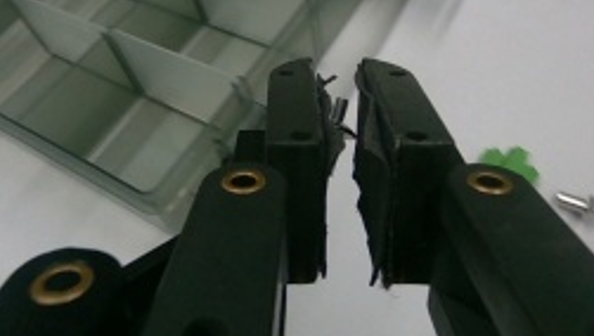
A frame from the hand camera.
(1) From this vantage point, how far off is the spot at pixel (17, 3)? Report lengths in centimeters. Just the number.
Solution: 21.9
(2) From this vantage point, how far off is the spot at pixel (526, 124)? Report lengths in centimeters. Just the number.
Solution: 19.8
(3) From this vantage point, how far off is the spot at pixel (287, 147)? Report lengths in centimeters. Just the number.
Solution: 8.1
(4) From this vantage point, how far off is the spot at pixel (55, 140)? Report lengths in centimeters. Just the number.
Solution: 19.6
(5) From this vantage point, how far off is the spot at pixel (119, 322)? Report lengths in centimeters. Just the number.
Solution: 6.2
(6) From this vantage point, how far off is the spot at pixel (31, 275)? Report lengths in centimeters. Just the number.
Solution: 6.3
